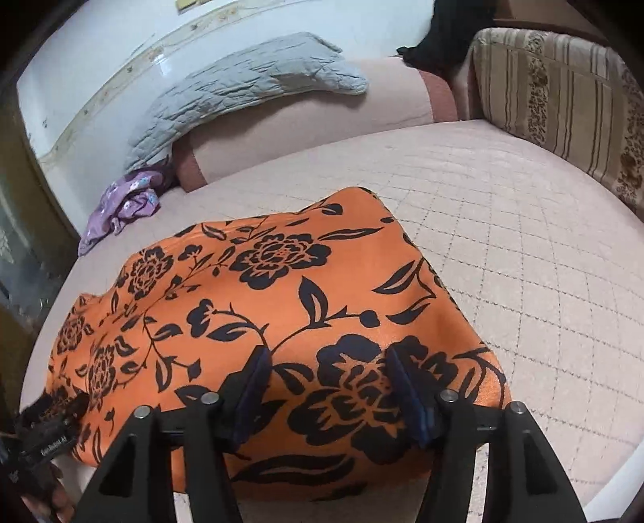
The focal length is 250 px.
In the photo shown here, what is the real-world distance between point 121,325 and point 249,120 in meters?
0.533

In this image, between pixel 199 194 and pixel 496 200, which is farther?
pixel 199 194

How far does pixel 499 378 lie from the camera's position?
8.2 centimetres

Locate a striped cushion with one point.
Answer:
(564, 100)

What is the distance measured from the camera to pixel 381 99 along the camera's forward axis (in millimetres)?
473

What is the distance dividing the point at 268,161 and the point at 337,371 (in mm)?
575

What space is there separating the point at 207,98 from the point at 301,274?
0.534 metres

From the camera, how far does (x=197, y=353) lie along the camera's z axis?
0.135 metres

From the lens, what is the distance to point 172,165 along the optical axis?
585 mm

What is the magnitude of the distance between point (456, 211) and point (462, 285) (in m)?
0.106

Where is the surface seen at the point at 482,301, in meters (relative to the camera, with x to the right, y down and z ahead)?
(0.114, 0.014, 0.154)

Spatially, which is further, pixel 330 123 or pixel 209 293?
pixel 330 123

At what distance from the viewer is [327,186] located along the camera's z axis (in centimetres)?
33.2

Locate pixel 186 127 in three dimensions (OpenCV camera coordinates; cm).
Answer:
(-33.4, -37.3, 43.6)

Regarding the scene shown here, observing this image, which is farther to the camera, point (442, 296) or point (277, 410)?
point (442, 296)

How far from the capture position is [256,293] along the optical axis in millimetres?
153

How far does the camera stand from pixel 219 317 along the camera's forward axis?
0.148 m

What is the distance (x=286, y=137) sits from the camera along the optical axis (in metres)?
0.519
